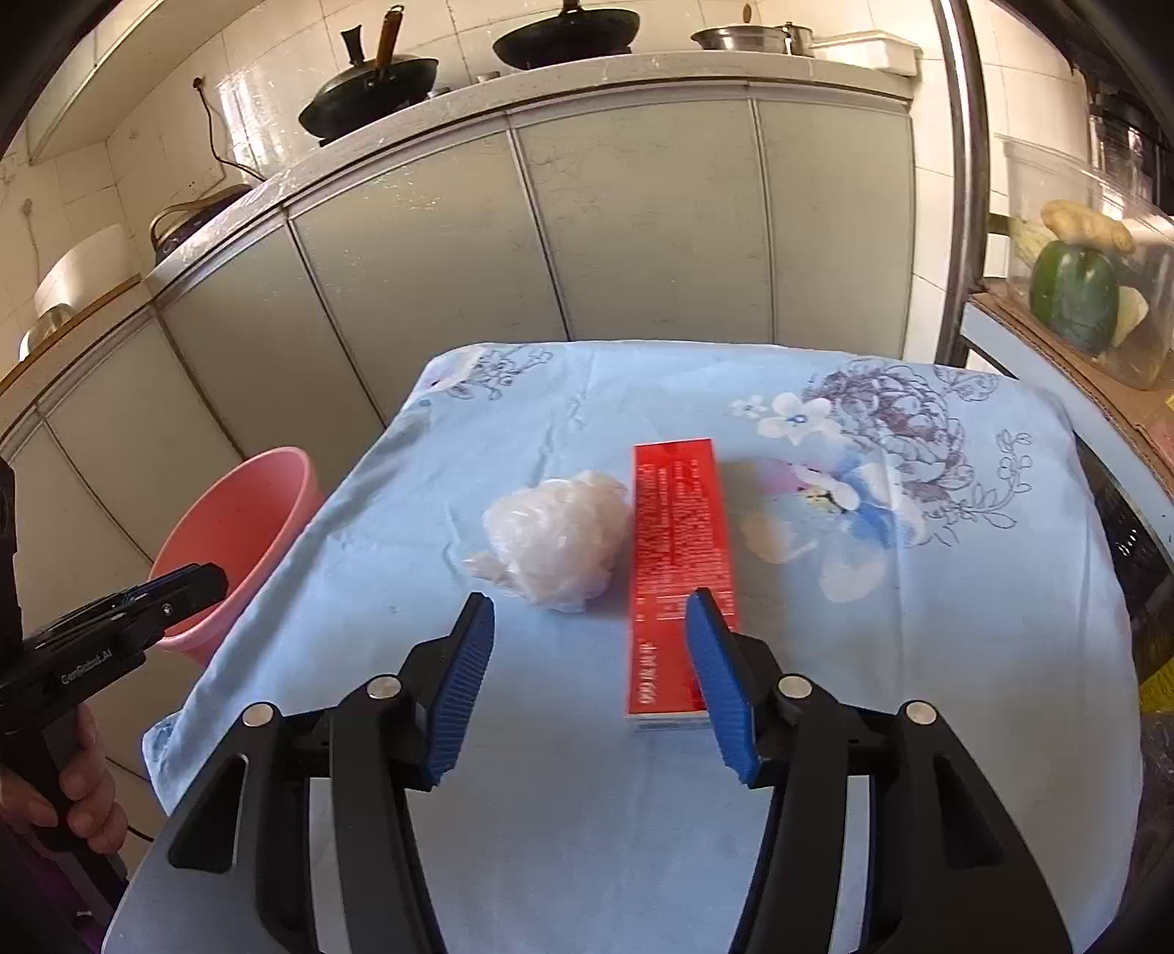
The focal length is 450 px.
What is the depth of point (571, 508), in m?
0.169
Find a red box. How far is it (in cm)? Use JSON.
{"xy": [679, 544], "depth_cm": 18.1}
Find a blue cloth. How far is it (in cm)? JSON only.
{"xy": [918, 661], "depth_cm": 13.7}
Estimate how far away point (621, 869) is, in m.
0.112
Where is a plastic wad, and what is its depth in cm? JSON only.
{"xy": [558, 540], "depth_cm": 16.3}
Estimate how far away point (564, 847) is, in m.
0.121
